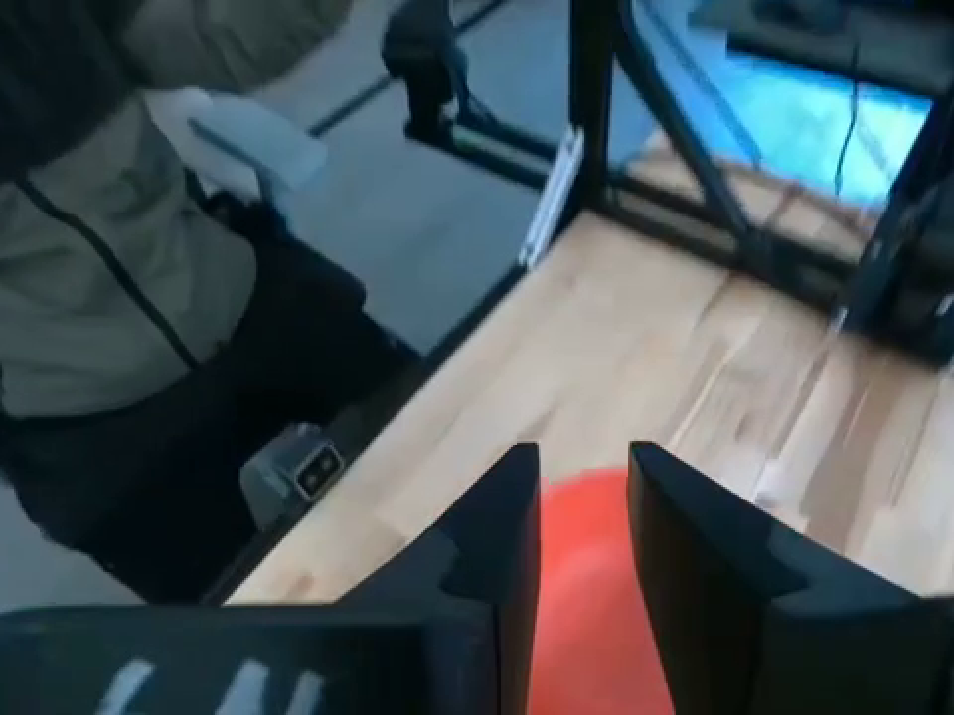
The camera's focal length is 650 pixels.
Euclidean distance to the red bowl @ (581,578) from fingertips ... 256 millimetres
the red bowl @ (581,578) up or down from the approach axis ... down
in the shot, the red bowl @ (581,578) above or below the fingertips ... below
